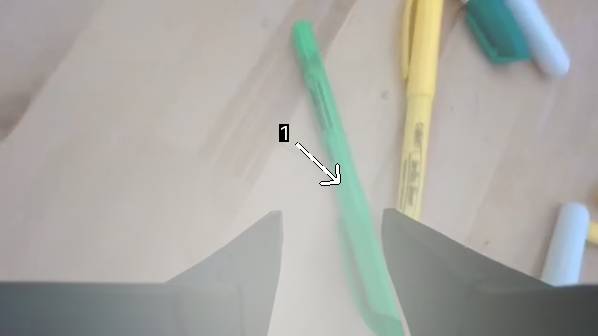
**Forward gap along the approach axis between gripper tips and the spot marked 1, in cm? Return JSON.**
{"estimate_cm": 1.8}

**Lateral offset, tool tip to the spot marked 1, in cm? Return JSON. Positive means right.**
{"right_cm": 0.5}

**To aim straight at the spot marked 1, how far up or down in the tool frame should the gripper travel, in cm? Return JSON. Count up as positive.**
{"up_cm": 0.7}

